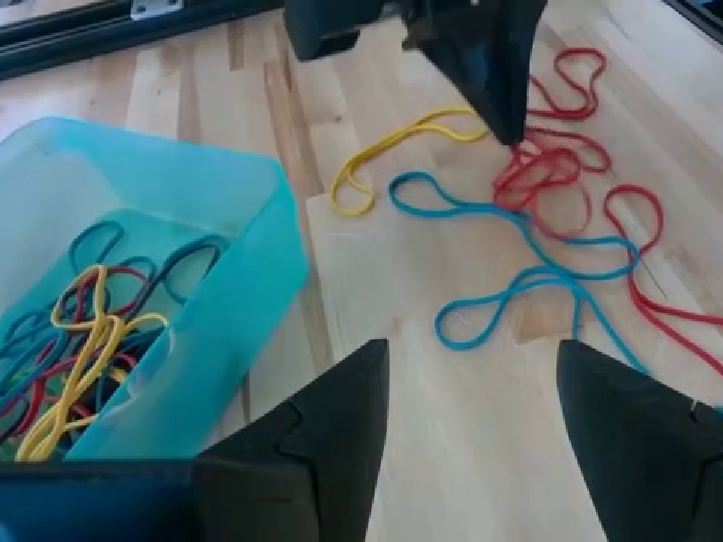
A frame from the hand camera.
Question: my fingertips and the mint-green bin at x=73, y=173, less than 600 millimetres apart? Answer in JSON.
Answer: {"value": true}

